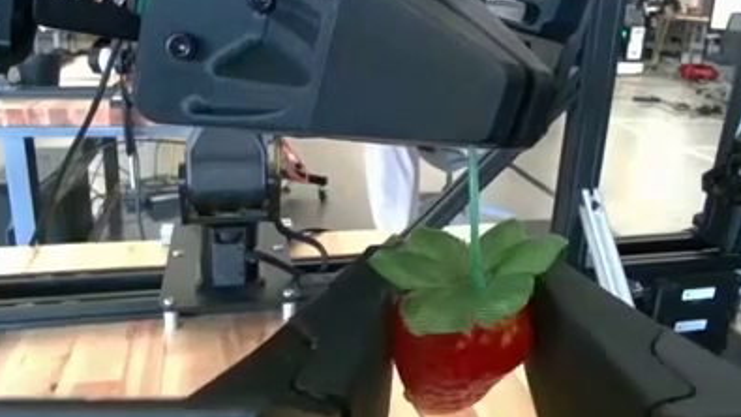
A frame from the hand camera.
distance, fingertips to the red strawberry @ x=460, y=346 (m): 0.021
